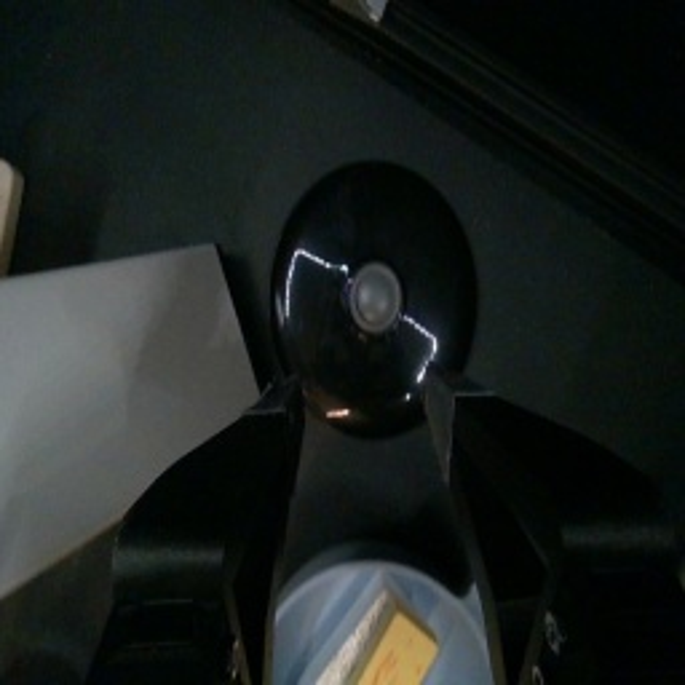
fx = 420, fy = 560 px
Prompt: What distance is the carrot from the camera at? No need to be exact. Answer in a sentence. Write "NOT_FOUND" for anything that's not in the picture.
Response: NOT_FOUND

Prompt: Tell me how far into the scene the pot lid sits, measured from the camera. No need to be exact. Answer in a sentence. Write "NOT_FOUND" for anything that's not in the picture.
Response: The camera is separated from the pot lid by 24 centimeters.

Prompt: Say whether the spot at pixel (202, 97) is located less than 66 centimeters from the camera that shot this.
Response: yes

